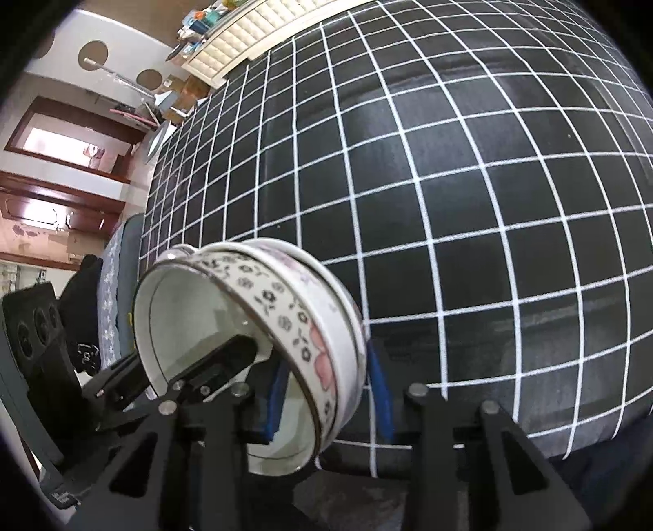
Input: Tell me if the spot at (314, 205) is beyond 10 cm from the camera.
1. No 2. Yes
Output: 2
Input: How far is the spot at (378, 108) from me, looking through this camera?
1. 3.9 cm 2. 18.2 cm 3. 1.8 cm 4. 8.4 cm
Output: 2
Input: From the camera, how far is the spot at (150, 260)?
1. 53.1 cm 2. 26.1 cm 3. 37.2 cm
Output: 3
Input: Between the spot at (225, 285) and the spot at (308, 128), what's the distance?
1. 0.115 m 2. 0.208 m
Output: 2
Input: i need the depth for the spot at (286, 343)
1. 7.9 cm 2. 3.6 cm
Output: 1
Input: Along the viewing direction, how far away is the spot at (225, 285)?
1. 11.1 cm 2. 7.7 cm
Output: 2
